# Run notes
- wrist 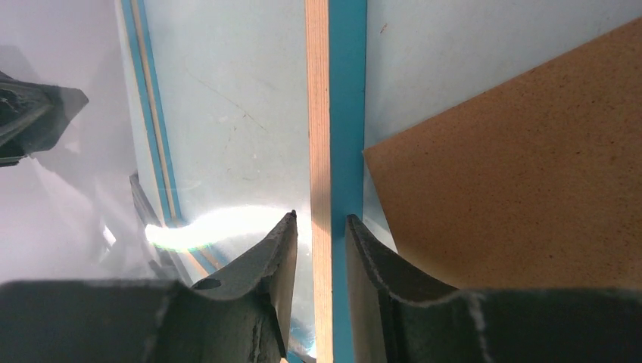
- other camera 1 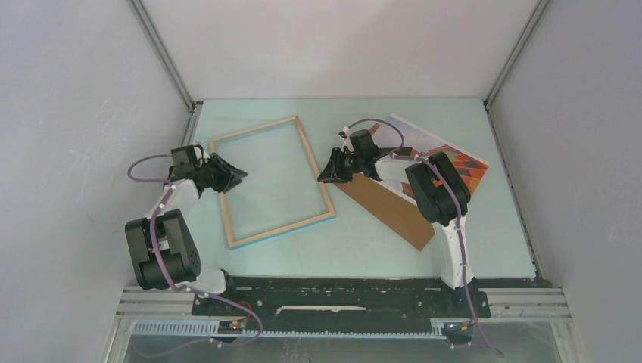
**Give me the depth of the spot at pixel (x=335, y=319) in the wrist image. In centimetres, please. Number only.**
16.2

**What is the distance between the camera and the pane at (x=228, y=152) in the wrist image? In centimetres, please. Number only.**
25.9

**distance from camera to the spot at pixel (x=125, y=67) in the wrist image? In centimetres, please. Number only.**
48.8

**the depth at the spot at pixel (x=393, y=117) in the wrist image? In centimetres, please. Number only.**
12.9

